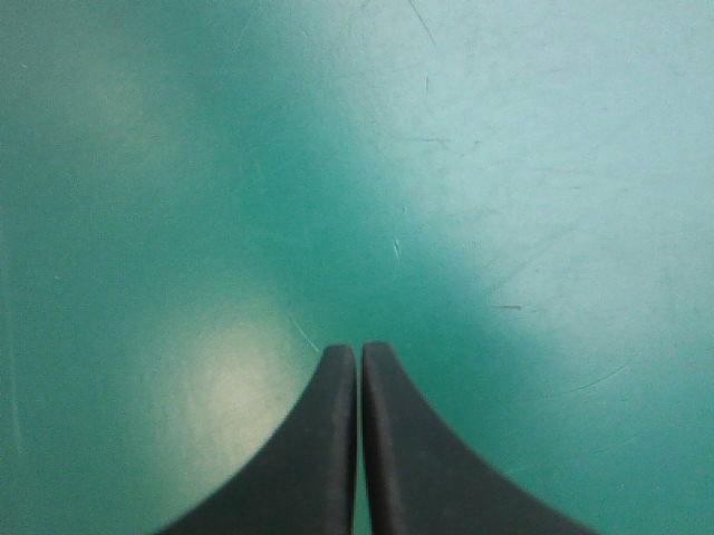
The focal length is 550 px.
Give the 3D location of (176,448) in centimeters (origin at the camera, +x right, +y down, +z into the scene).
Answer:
(-7.9, 9.5, 25.2)

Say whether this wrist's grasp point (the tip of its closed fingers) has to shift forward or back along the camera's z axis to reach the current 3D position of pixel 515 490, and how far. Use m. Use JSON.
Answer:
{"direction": "back", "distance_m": 0.053}

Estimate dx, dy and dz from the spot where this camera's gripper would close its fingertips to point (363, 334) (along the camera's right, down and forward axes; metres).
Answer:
(0.003, 0.010, 0.120)

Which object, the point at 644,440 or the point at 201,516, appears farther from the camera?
the point at 644,440

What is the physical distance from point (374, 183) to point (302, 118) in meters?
0.045

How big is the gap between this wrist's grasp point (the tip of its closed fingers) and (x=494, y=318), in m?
0.124

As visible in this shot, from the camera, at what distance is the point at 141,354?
25.8cm

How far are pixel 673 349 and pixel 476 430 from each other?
3.27 inches

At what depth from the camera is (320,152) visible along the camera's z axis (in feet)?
0.815

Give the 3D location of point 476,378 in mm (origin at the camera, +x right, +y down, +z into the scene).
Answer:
(52, 58, 230)

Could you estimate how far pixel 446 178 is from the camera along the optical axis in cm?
23.7

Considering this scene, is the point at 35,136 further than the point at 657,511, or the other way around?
the point at 35,136

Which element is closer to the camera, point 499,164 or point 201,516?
point 201,516

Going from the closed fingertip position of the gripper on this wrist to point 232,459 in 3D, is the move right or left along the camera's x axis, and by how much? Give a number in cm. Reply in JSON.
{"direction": "left", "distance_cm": 5.5}

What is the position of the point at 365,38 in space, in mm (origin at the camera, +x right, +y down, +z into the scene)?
(6, -90, 248)

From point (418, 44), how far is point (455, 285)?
107mm

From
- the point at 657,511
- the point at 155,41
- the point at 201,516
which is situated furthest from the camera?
the point at 155,41

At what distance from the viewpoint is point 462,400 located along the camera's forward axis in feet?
0.757

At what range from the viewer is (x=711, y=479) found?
8.38 inches

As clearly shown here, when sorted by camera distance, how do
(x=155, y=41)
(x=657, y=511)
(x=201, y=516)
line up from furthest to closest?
(x=155, y=41) → (x=657, y=511) → (x=201, y=516)

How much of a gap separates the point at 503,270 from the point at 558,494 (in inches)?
3.60

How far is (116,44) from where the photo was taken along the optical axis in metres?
0.270

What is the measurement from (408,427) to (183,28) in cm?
24.0

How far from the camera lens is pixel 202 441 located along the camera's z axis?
0.250 m

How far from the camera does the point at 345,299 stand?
0.795 ft

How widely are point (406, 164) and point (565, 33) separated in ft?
0.275

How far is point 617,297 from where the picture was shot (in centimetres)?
22.2
